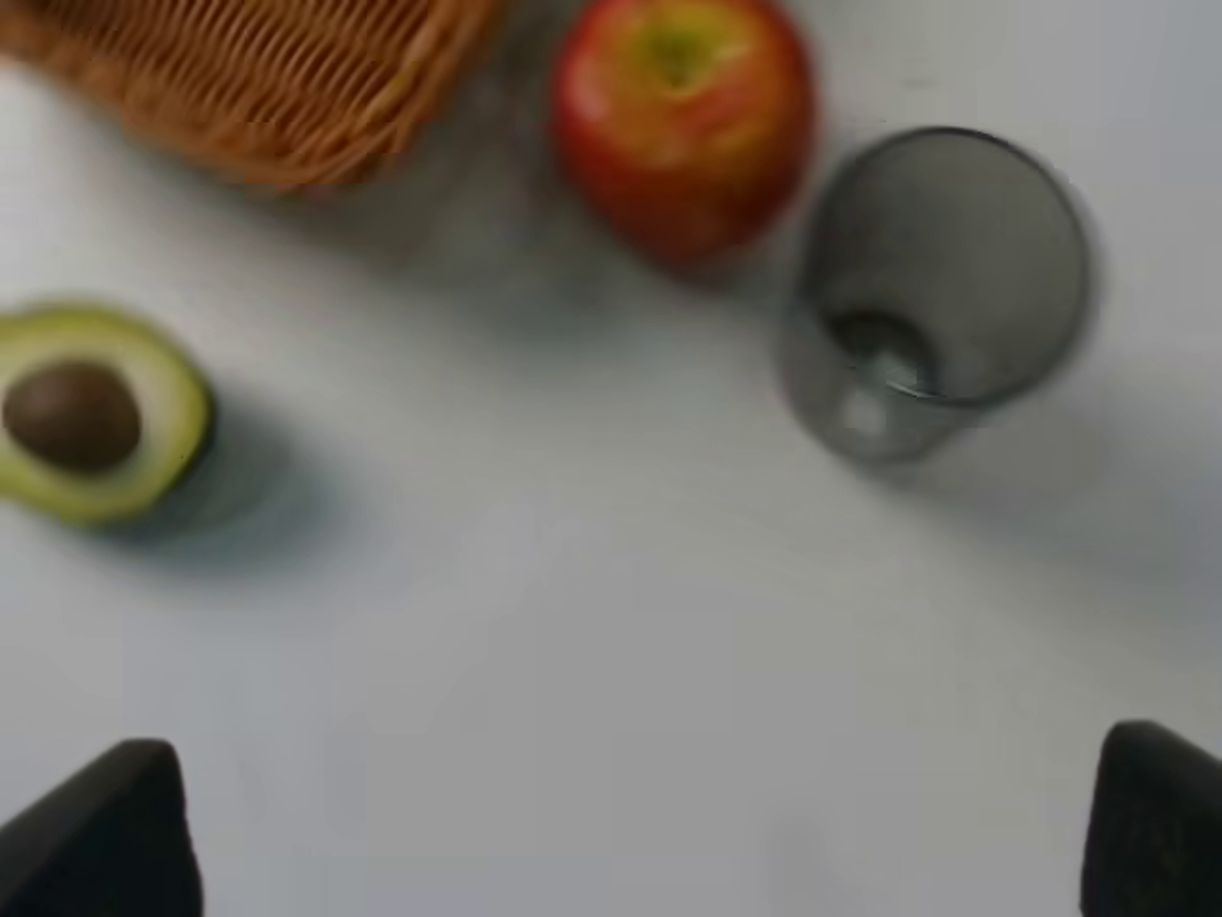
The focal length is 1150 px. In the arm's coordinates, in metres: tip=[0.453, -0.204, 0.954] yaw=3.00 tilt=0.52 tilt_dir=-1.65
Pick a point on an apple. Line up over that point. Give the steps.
Apple: pixel (682, 115)
Spot straight below the gripper: (649, 665)
Gap right in the picture ≈ 0.010 m
Gap up in the picture ≈ 0.151 m
Picture right, in the arm's axes = (cos(yaw), sin(yaw)) = (cos(3.00), sin(3.00)) = (-0.990, 0.141)
Picture up, in the arm's axes = (-sin(yaw), cos(yaw)) = (-0.141, -0.990)
Move = gap right × picture right + gap up × picture up = 0.010 × (-0.990, 0.141) + 0.151 × (-0.141, -0.990) = (-0.031, -0.148) m
Target = tip + move = (0.453, -0.204) + (-0.031, -0.148) = (0.422, -0.352) m
Length of the move = √((-0.031)² + (-0.148)²) = 0.151 m
Lined up to begin with (within 0.02 m)? 0.151 ≥ 0.02, so no
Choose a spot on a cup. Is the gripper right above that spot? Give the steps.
Cup: pixel (936, 287)
Spot straight below the gripper: (649, 665)
Gap right in the picture ≈ 0.088 m
Gap up in the picture ≈ 0.114 m
Picture right, in the arm's axes = (cos(yaw), sin(yaw)) = (cos(3.00), sin(3.00)) = (-0.990, 0.141)
Picture up, in the arm's axes = (-sin(yaw), cos(yaw)) = (-0.141, -0.990)
Move = gap right × picture right + gap up × picture up = 0.088 × (-0.990, 0.141) + 0.114 × (-0.141, -0.990) = (-0.103, -0.100) m
Target = tip + move = (0.453, -0.204) + (-0.103, -0.100) = (0.350, -0.304) m
Length of the move = √((-0.103)² + (-0.100)²) = 0.144 m
Lined up (within 0.02 m)? 0.144 ≥ 0.02, so no
